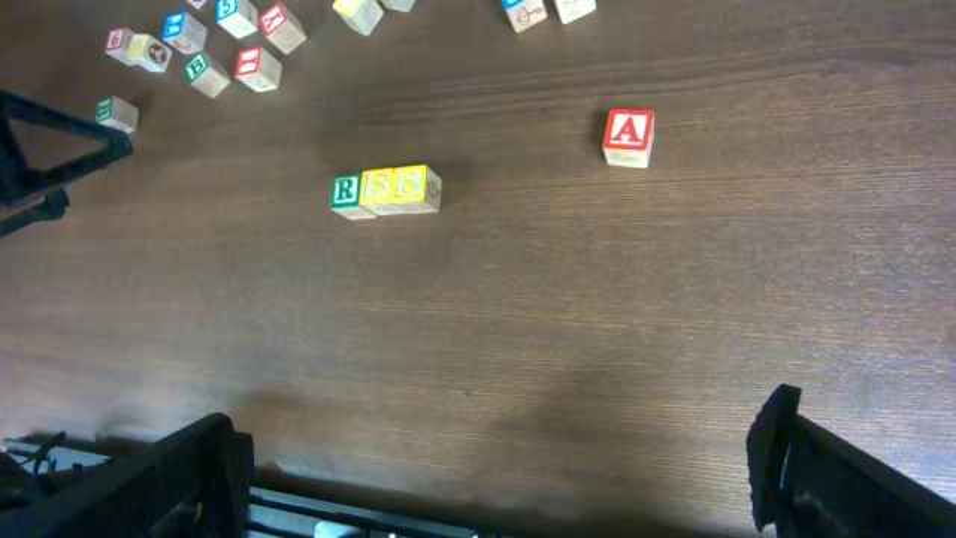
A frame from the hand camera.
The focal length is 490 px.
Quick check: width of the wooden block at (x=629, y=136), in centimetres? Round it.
Approximately 3 centimetres.
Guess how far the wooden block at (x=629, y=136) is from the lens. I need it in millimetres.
Approximately 338 millimetres.
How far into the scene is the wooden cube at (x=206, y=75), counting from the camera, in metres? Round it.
Approximately 0.52 metres.
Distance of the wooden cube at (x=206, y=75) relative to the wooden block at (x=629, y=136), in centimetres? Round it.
Approximately 46 centimetres.
